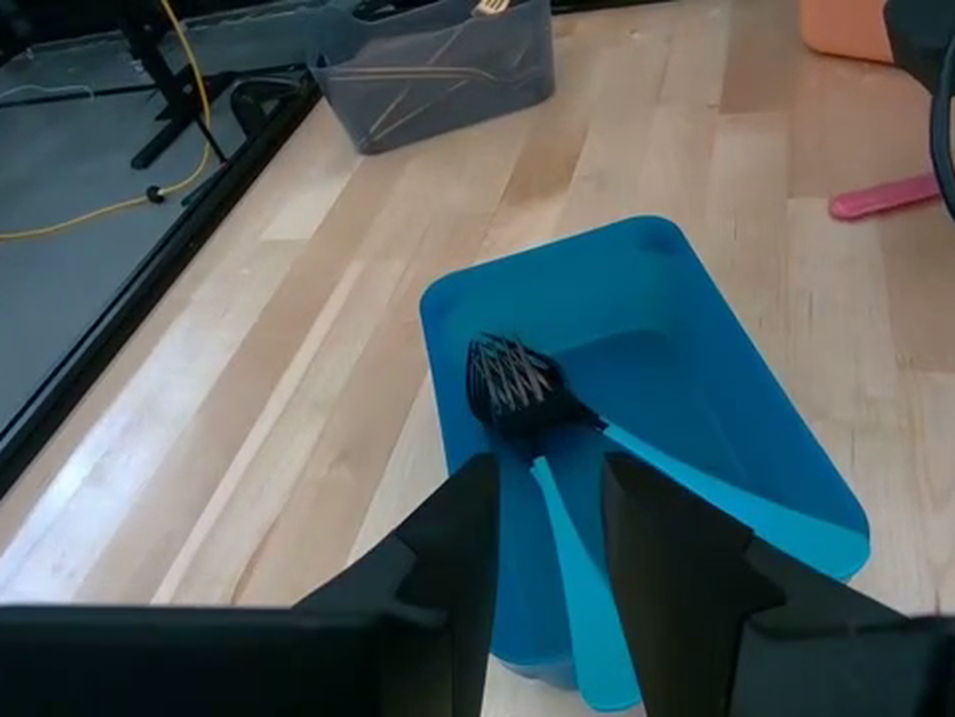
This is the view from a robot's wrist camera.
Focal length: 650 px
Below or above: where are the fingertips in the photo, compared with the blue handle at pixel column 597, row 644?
In the photo, the fingertips are above the blue handle at pixel column 597, row 644.
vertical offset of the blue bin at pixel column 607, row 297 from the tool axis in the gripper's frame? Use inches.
It's 1.0 inches down.
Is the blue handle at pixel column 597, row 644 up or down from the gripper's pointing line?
It's down in the gripper's frame.
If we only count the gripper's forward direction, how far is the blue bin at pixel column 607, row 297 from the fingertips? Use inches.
Approximately 9.0 inches.
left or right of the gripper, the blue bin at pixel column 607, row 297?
Right.
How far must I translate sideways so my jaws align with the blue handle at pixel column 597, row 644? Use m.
Estimate: 0.023 meters to the right.
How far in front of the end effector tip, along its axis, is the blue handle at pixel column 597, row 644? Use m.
It's 0.055 meters.
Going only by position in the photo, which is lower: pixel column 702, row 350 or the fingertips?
The fingertips are lower in the photo.
